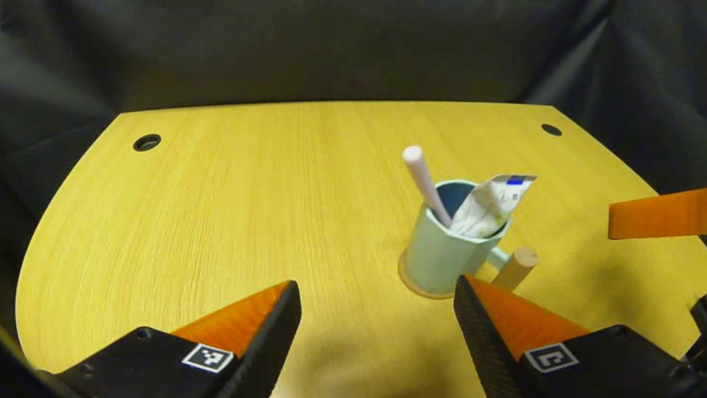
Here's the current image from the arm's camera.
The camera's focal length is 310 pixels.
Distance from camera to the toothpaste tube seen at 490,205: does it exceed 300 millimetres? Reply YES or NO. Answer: NO
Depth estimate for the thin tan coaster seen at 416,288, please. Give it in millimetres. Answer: 288 millimetres
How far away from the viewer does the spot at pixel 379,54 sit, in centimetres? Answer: 53.5 centimetres
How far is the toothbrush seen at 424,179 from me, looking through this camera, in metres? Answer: 0.191 metres
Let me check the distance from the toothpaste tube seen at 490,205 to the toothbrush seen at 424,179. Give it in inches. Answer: 2.0 inches
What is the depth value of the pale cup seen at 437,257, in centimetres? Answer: 23.8 centimetres
